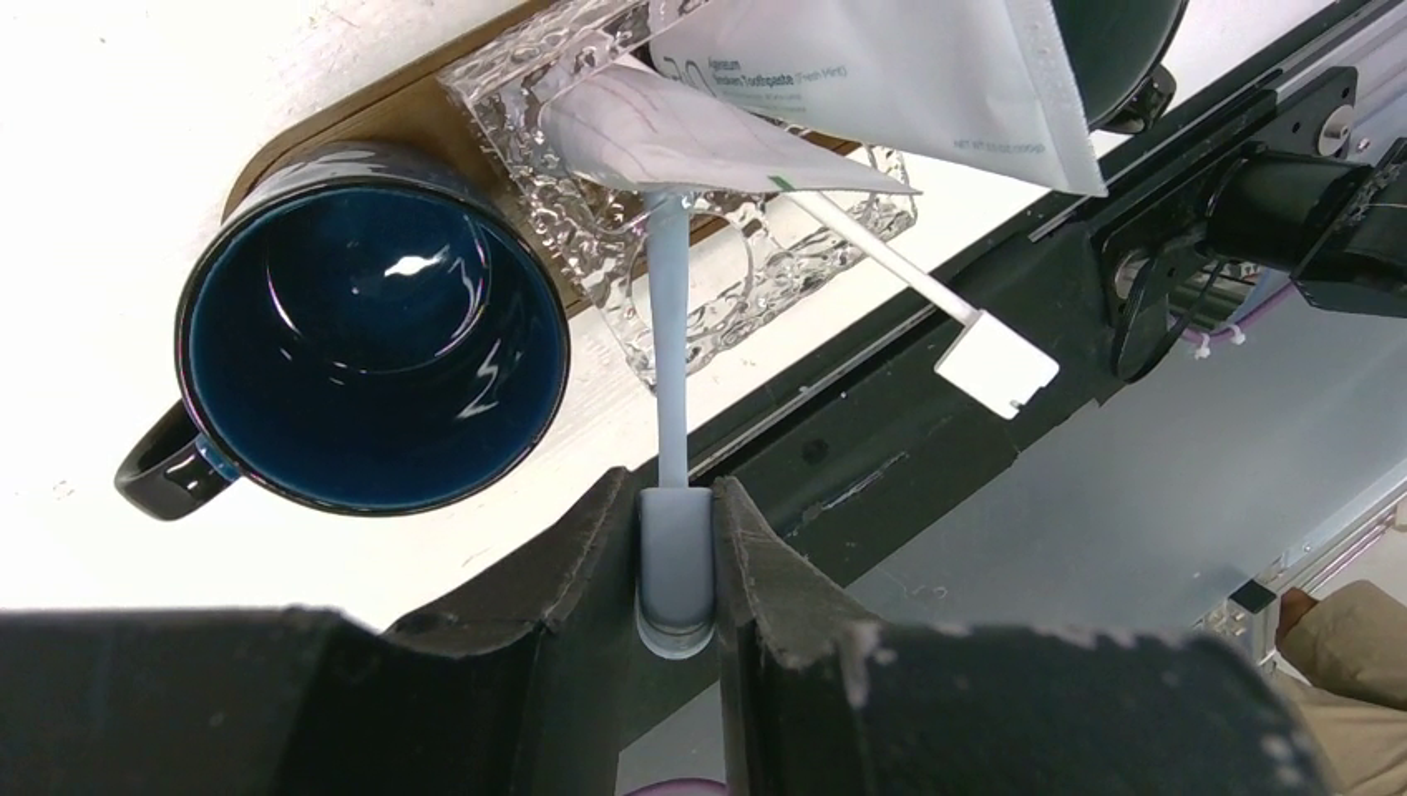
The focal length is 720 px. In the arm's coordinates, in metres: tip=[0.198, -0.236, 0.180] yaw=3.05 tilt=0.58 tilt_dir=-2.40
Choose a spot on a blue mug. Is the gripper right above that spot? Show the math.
Blue mug: at (374, 344)
Spot straight below the gripper: (519, 273)
Error right in the image: about -0.057 m
Error up in the image: about -0.009 m
Image right, in the arm's axes = (cos(yaw), sin(yaw)) = (cos(3.05), sin(3.05)) = (-0.996, 0.091)
Image up, in the arm's axes = (-sin(yaw), cos(yaw)) = (-0.091, -0.996)
Move = error right * image right + error up * image up = -0.057 * (-0.996, 0.091) + (-0.009) * (-0.091, -0.996) = (0.058, 0.004) m
Target = tip + move = (0.198, -0.236) + (0.058, 0.004) = (0.256, -0.232) m
Distance to move = sqrt(0.058^2 + 0.004^2) = 0.058 m
Lined up (within 0.02 m)? 0.058 >= 0.02, so no
